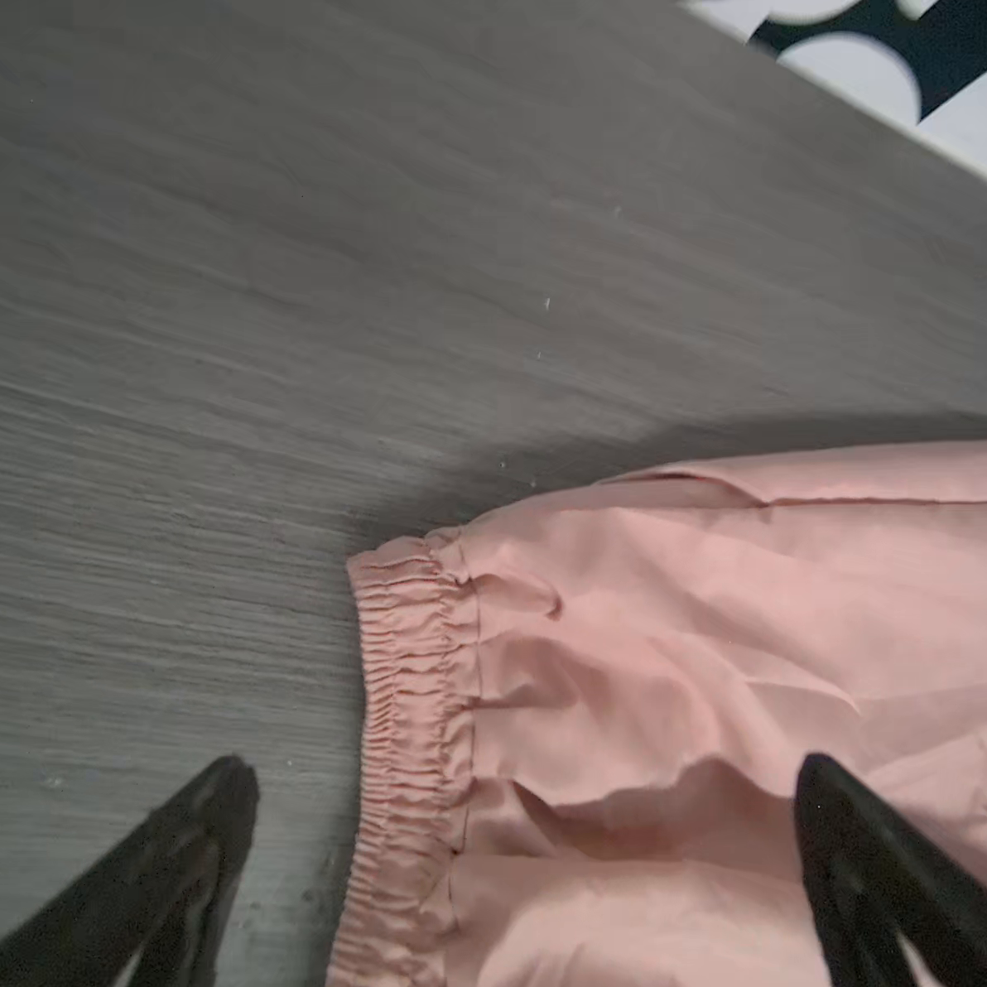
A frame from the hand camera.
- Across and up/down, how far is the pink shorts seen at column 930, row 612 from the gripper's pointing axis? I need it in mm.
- Right: 207 millimetres; down: 92 millimetres.
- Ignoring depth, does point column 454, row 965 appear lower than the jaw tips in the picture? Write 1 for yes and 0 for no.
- 1.
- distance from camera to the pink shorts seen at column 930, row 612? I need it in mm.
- 276 millimetres.
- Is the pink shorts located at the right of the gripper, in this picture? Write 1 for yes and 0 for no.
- 1
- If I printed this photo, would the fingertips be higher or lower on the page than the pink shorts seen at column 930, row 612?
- Lower.
